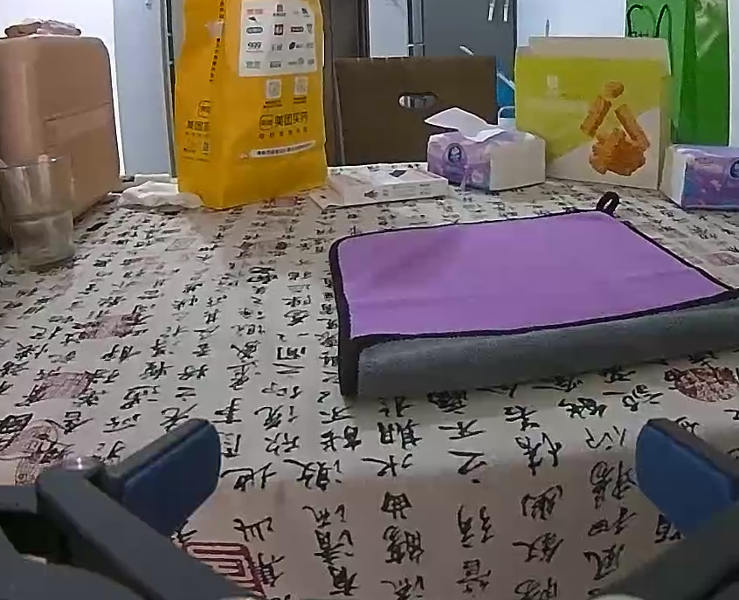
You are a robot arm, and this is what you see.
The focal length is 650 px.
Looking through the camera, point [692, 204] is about 67.0 centimetres away.
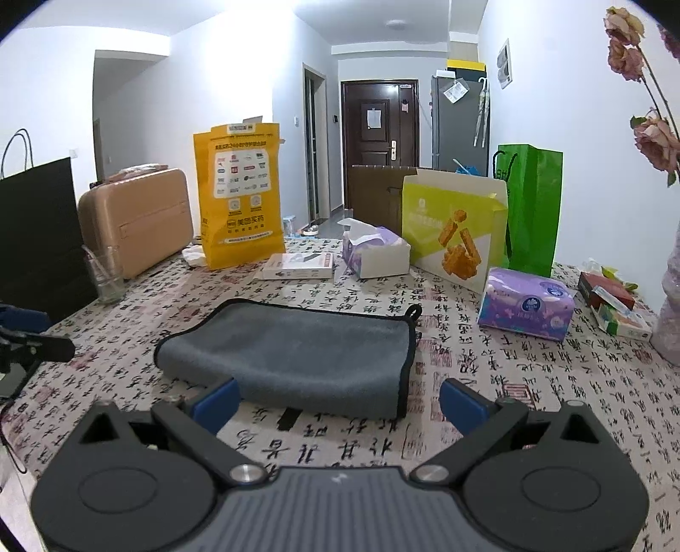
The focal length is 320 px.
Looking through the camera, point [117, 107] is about 264.4 centimetres away.
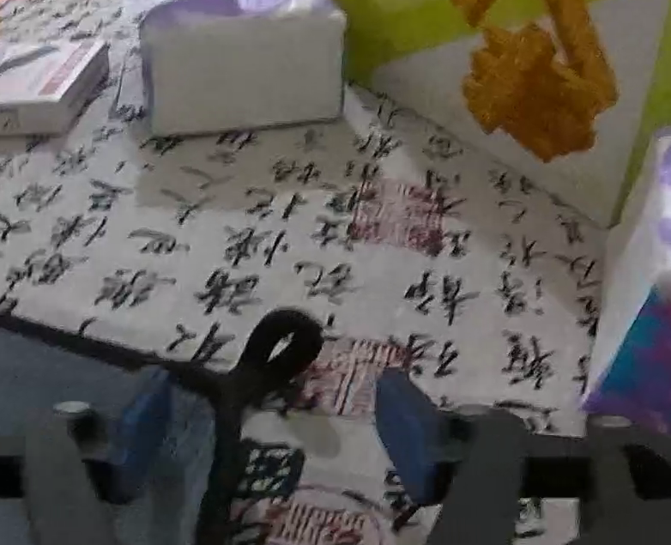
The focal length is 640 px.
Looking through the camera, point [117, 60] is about 39.3 centimetres away.
